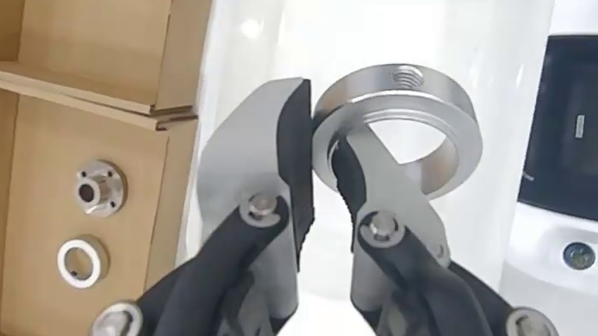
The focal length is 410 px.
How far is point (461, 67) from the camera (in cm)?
33.5
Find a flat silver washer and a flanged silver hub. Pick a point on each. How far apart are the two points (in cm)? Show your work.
Flat silver washer: pixel (84, 260), depth ≈ 41.6 cm
Flanged silver hub: pixel (101, 189), depth ≈ 38.5 cm
Difference across the image ≈ 8.7 cm
Depth difference = 41.6 - 38.5 = 3.1 cm
Distance = √(difference across the image² + depth difference²) = √(8.7² + 3.1²) = 9.2 cm
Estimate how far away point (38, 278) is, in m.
0.432
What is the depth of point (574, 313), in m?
0.986
